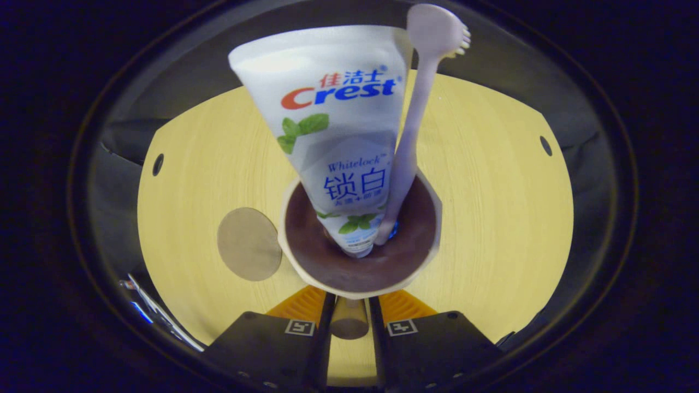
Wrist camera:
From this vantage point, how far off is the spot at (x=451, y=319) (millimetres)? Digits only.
54
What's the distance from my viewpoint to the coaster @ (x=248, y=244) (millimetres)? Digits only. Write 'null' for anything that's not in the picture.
154
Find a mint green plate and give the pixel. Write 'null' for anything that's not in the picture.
null
